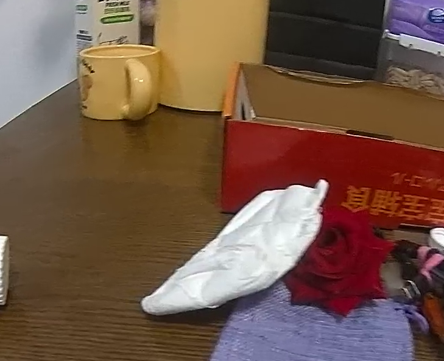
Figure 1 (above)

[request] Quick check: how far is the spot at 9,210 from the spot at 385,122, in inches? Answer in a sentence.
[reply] The distance of the spot at 9,210 from the spot at 385,122 is about 16.1 inches.
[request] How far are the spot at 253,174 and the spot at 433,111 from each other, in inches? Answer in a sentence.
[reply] The segment joining the spot at 253,174 and the spot at 433,111 has a length of 12.1 inches.
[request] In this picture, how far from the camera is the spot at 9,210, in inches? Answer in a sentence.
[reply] Seen from the camera, the spot at 9,210 lies at a depth of 12.6 inches.
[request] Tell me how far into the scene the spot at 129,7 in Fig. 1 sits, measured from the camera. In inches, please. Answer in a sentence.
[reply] The distance from the camera to the spot at 129,7 in Fig. 1 is 23.7 inches.
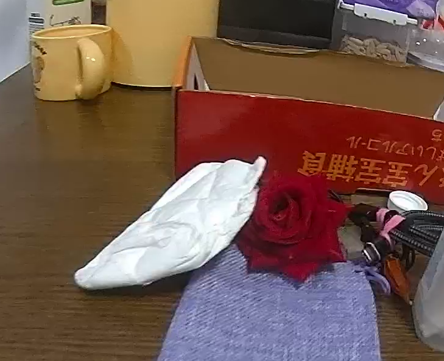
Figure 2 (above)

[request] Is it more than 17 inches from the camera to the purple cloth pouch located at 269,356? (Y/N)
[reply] N
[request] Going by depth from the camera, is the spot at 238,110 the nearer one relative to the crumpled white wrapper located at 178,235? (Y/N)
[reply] N
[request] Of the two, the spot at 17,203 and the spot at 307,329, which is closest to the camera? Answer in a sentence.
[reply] Of the spot at 17,203 and the spot at 307,329, the camera is closer to the spot at 307,329.
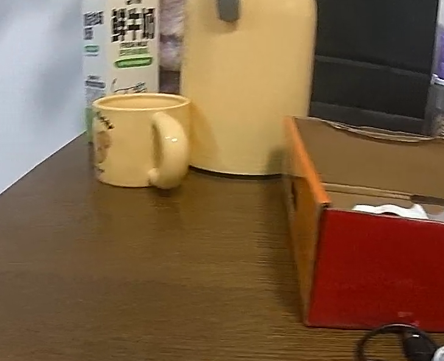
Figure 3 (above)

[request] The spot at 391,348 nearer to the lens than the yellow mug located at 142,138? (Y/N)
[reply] Y
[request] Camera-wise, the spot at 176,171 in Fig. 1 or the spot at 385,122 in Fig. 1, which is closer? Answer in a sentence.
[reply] In the depth comparison of the spot at 176,171 in Fig. 1 and the spot at 385,122 in Fig. 1, the closer one is the spot at 176,171 in Fig. 1.
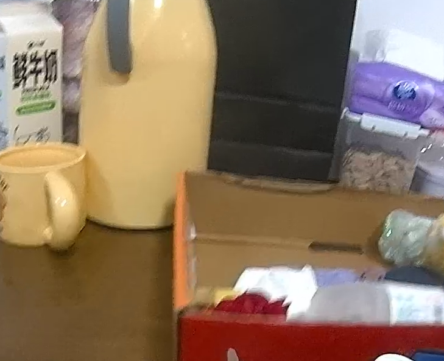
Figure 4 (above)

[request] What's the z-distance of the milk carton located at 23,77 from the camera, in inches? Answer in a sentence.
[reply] The depth of the milk carton located at 23,77 is 18.7 inches.
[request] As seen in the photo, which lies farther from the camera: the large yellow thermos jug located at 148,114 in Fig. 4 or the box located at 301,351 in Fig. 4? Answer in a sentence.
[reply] From the camera's viewpoint, the farther of the large yellow thermos jug located at 148,114 in Fig. 4 and the box located at 301,351 in Fig. 4 is the large yellow thermos jug.
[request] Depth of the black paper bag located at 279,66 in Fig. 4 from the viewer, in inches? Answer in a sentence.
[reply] The range from the camera to the black paper bag located at 279,66 in Fig. 4 is 21.9 inches.
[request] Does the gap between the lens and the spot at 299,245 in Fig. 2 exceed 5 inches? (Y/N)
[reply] Y
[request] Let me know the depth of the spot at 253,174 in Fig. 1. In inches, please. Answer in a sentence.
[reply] The estimated depth of the spot at 253,174 in Fig. 1 from the camera is 12.2 inches.
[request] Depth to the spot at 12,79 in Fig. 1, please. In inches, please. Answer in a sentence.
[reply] The distance from the camera to the spot at 12,79 in Fig. 1 is 32.3 inches.
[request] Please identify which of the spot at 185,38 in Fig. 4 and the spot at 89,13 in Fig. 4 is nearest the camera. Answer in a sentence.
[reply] Of the spot at 185,38 in Fig. 4 and the spot at 89,13 in Fig. 4, the camera is closer to the spot at 185,38 in Fig. 4.
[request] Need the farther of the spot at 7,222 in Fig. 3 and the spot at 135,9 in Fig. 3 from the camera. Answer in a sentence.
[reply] Of the spot at 7,222 in Fig. 3 and the spot at 135,9 in Fig. 3, the more remote from the camera is the spot at 135,9 in Fig. 3.
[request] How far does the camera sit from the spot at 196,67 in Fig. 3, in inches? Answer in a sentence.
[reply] The camera is separated from the spot at 196,67 in Fig. 3 by 17.6 inches.
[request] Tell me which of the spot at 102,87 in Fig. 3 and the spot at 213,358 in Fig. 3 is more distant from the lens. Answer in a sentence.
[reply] Comparing the spot at 102,87 in Fig. 3 with the spot at 213,358 in Fig. 3, the object at greater depth is the spot at 102,87 in Fig. 3.
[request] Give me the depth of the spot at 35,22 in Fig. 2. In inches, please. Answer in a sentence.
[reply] The distance between the lens and the spot at 35,22 in Fig. 2 is 22.8 inches.
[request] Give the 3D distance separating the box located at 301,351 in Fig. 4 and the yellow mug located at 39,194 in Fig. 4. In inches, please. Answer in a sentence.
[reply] The distance from the box located at 301,351 in Fig. 4 to the yellow mug located at 39,194 in Fig. 4 is 10.8 inches.
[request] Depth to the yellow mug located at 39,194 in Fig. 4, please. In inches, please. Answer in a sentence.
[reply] The image puts the yellow mug located at 39,194 in Fig. 4 at a depth of 15.1 inches.
